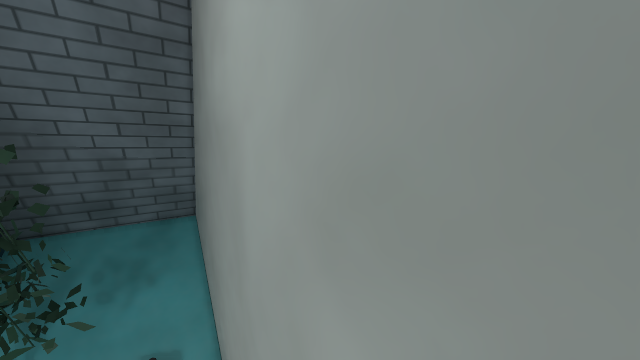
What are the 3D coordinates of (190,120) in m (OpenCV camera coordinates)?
(-0.672, -0.309, 1.208)

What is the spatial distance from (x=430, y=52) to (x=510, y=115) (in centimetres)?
5.5

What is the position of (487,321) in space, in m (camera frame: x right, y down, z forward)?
(0.083, 0.070, 0.115)

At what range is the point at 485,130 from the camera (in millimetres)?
109

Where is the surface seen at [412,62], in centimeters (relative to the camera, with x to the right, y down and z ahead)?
(5.5, -7.0, 13.8)

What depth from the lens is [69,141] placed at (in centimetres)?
102.4

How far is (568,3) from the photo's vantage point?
0.084 m

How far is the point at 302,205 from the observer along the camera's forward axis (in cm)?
27.0

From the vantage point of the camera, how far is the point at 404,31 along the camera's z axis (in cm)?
14.1

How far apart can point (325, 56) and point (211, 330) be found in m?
1.302

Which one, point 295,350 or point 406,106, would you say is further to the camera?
point 295,350

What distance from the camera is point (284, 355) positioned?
1.178 ft

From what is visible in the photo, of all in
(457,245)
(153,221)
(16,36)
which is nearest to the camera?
(457,245)

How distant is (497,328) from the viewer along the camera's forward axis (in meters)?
0.112

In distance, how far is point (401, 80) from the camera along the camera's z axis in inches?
5.72

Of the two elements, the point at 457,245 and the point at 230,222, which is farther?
the point at 230,222

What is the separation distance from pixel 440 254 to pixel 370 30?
0.506 feet

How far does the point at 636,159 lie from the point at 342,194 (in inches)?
6.10

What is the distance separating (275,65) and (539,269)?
0.315 metres

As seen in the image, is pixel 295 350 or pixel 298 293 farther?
pixel 295 350

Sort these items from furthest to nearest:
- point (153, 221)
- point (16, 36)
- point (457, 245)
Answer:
point (153, 221) > point (16, 36) > point (457, 245)

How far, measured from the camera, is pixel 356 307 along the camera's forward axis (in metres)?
0.201

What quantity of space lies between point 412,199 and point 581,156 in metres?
0.074
